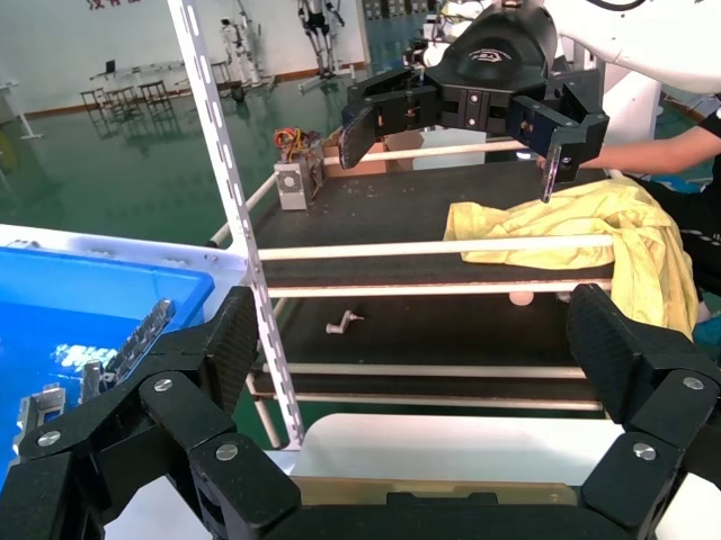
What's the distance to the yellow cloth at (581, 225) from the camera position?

1.033 m

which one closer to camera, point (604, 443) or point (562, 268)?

point (604, 443)

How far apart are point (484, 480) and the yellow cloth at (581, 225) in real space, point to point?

0.607 m

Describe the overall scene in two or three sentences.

A black gripper in the foreground faces a rack with dark shelves and pale rails, and another black gripper on a white arm hangs over it. A person's arm reaches in from the right. Behind the rack is a large room with a shiny floor, some stools and a few standing machines near the wall.

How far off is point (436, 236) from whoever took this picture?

1.278 m

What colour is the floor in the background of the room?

Dark green

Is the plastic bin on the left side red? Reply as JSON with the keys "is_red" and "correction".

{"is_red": false, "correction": "The plastic bin on the left is blue."}

